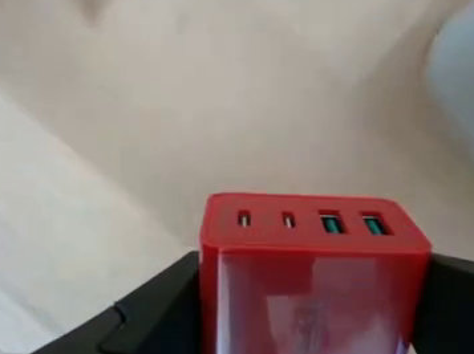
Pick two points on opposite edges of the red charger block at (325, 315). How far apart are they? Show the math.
Real size ≈ 4.2 cm
Opposite edges: (203, 315), (412, 315)
Size in the image = 412 − 203 = 209 px
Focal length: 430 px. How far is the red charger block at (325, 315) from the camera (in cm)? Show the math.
Depth = focal length × real size / size in the image = 430 × 4.2 / 209 = 8.6 cm
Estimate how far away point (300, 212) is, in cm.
9.5
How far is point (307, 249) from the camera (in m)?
0.080
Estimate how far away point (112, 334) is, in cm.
6.3
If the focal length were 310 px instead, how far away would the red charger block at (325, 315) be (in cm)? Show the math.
Depth = focal length × real size / size in the image = 310 × 4.2 / 209 = 6.2 cm
